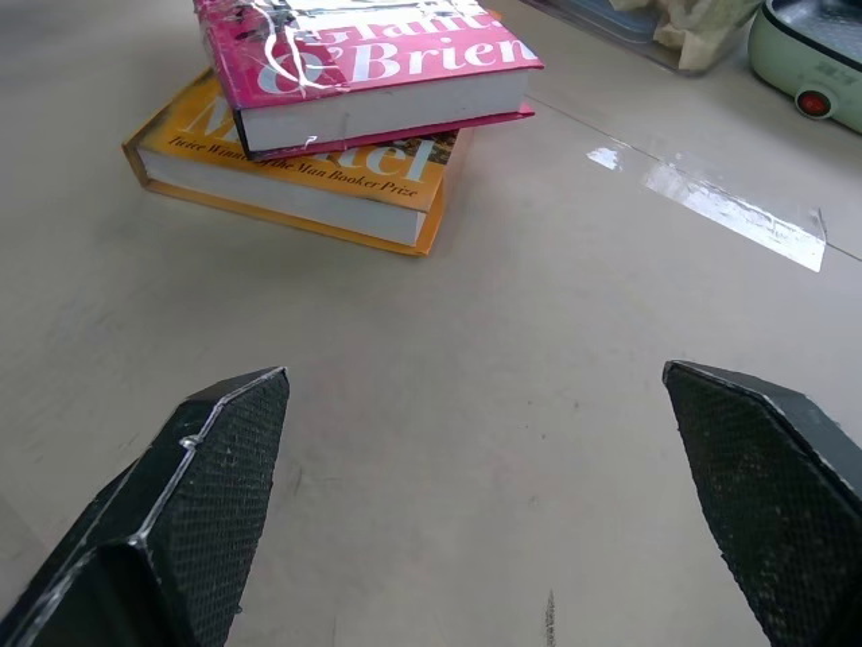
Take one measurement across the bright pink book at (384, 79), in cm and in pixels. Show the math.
Physical span ≈ 13.6 cm
Opposite edges: (220, 79), (525, 79)
Span in the image = 525 − 220 = 305 px
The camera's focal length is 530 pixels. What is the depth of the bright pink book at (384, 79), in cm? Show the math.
Depth = focal length × physical span ÷ span in the image = 530 × 13.6 ÷ 305 = 23.6 cm
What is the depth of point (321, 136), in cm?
23.1
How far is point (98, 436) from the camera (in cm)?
17.8
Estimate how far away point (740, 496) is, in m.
0.077
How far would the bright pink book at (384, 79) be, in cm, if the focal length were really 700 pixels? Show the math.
Depth = focal length × physical span ÷ span in the image = 700 × 13.6 ÷ 305 = 31.2 cm
